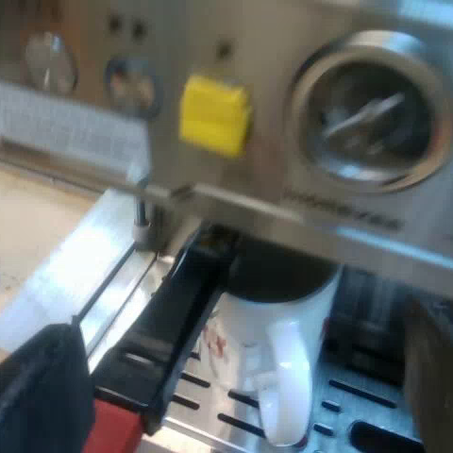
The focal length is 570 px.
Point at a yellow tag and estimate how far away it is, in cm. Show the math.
Location: (212, 113)
Edge pixels: (179, 104), (249, 127)
Span in pixels = sqrt((249 - 179)^2 + (127 - 104)^2) = 74 px
Physical span ≈ 2.1 cm
Depth = focal length * physical span / span in pixels = 570 * 2.1 / 74 = 16.2 cm
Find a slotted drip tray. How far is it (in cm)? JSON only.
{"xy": [197, 417], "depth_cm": 33.9}
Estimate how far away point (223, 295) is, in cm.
26.9
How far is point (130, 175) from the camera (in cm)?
20.0
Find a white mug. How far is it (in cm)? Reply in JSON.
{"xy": [275, 330], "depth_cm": 27.9}
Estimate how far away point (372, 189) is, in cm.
16.6
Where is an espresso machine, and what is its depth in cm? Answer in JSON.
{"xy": [270, 57], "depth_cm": 15.0}
